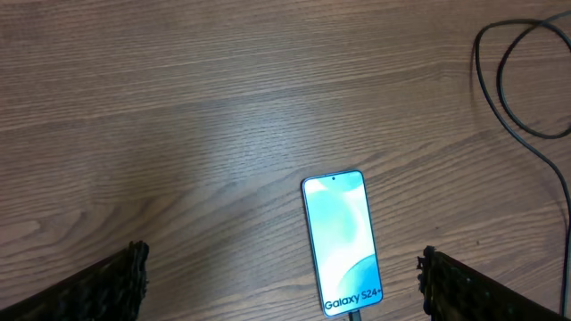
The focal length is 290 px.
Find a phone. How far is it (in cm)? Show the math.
Pixel: (342, 237)
Opposite edges: (312, 248), (373, 238)
Apparent size = √((373 - 312)² + (248 - 238)²) = 62 px
Real size ≈ 7.2 cm
Distance = focal length × real size / apparent size = 290 × 7.2 / 62 = 33.7 cm
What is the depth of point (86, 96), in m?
0.280
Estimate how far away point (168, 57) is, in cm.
30.0
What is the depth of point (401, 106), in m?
0.359
